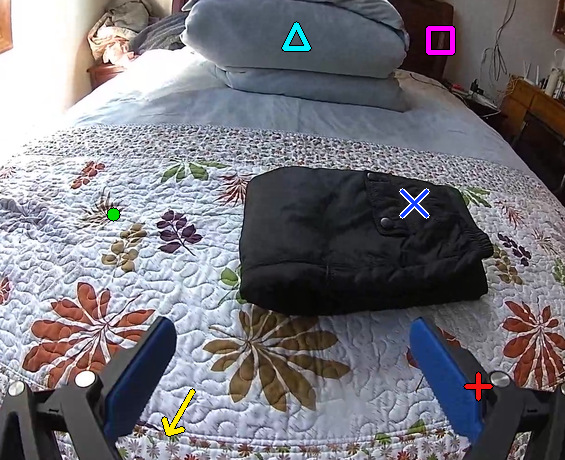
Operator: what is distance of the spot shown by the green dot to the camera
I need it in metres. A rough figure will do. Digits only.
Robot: 0.40
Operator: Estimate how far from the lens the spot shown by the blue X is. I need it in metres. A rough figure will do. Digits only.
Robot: 0.37
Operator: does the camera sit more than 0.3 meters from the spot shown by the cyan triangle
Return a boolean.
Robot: true
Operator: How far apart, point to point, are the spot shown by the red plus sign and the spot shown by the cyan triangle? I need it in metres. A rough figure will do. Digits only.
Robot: 0.88
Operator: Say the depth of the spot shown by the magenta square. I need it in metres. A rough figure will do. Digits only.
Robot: 1.36
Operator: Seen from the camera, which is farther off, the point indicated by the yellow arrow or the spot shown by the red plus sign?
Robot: point indicated by the yellow arrow
